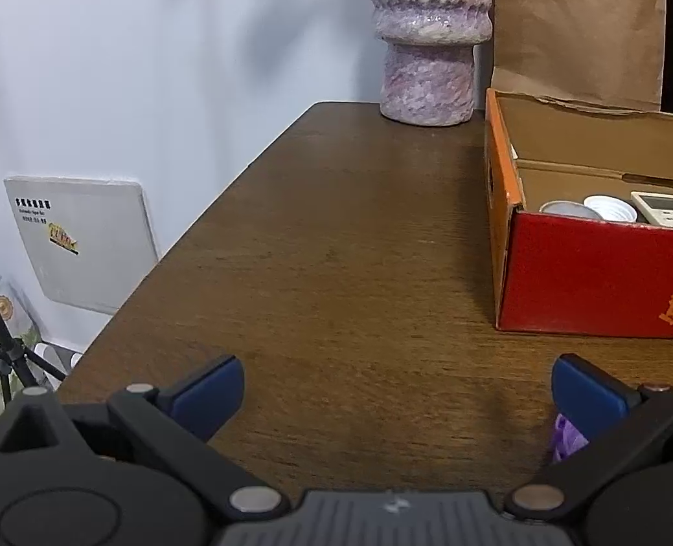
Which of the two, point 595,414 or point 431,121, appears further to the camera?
point 431,121

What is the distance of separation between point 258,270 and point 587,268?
0.615 ft

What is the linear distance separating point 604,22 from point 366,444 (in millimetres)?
497

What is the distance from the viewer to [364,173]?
40.5 cm

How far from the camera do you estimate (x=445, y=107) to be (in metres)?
0.49

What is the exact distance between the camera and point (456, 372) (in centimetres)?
21.8

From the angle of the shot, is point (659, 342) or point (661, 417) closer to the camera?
point (661, 417)

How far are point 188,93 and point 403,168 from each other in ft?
1.42

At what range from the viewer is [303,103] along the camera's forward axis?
645 millimetres

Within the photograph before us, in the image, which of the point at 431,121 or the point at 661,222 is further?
the point at 431,121

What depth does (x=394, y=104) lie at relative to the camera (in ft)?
1.68

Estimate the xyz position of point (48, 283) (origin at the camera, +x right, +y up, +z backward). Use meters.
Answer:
(-0.709, -0.038, -1.035)

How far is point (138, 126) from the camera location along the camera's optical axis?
0.73 m

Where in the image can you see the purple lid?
[567,439]

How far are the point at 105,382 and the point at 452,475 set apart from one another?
170mm

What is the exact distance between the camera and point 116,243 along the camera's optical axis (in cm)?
88.5

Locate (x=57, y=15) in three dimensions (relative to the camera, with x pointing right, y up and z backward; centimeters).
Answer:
(-50.4, 42.7, -65.0)

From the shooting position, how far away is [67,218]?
88.8cm
